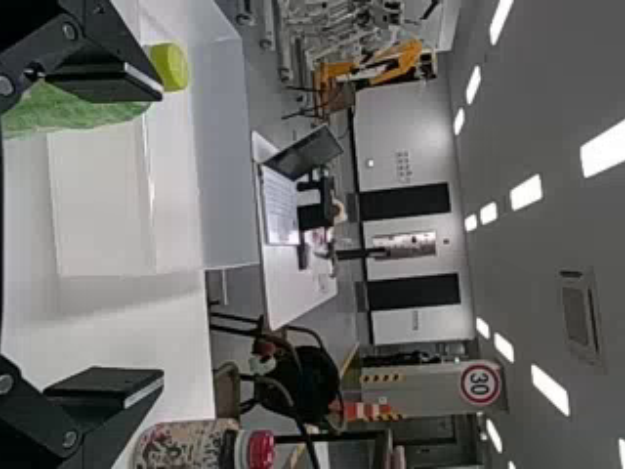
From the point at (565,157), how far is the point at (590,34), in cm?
107 centimeters
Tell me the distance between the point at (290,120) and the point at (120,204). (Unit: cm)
449 centimeters
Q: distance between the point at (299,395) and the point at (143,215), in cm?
158 centimeters
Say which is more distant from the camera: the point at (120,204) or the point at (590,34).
The point at (590,34)
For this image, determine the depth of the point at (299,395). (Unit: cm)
176 centimeters
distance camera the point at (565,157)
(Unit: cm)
367 centimeters
